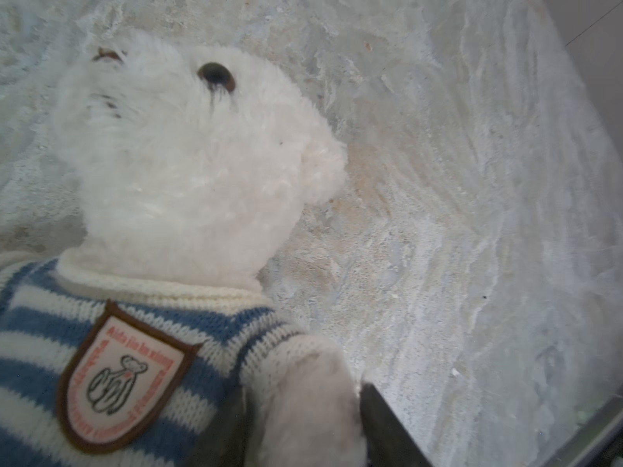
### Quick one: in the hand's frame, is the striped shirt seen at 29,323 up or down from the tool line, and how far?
2.9 cm up.

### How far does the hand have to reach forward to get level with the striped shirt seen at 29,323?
0.6 cm.

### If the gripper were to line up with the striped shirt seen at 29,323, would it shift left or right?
Left.

